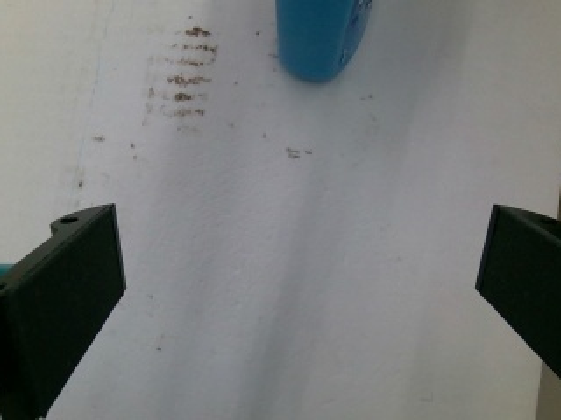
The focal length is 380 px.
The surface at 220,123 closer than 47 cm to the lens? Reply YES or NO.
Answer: YES
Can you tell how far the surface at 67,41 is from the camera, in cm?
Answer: roughly 25.1 cm
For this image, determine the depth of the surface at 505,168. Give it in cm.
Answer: roughly 23.7 cm
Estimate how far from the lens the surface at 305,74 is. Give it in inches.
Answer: roughly 9.2 in
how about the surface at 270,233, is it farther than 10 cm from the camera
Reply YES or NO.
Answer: YES
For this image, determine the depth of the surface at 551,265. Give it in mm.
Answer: roughly 78 mm
